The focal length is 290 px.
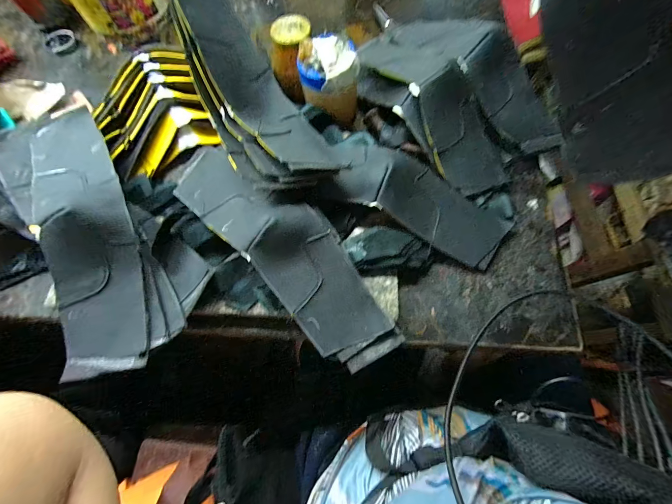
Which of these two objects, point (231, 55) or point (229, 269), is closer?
point (229, 269)

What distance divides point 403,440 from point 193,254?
1.092 ft

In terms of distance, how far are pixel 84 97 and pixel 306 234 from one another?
47.0 cm

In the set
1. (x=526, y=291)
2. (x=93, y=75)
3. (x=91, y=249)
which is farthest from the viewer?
(x=93, y=75)

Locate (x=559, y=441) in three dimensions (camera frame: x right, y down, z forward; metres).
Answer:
(0.209, 0.178, 0.274)

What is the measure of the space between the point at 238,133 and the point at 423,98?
0.23 metres

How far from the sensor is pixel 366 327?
11.94 inches

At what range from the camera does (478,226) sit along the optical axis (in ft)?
1.17

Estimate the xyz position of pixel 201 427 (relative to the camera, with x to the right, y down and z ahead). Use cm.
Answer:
(-27.8, 36.2, 60.3)

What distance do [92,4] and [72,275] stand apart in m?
0.48

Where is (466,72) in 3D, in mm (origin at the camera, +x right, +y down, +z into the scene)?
(175, -241, 392)

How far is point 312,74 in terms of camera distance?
364 millimetres

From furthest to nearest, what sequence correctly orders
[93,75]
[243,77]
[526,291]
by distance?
[93,75], [243,77], [526,291]

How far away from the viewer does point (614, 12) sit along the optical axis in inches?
6.89

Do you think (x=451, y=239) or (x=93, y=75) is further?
(x=93, y=75)

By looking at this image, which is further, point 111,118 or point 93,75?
point 93,75

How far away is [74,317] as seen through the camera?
29.1 centimetres

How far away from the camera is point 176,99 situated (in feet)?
1.25

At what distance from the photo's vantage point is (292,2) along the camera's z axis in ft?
1.86

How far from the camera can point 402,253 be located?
1.085 feet

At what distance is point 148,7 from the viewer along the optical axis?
1.652ft

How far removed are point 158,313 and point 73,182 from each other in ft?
0.58

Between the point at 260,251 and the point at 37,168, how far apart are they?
0.28 metres
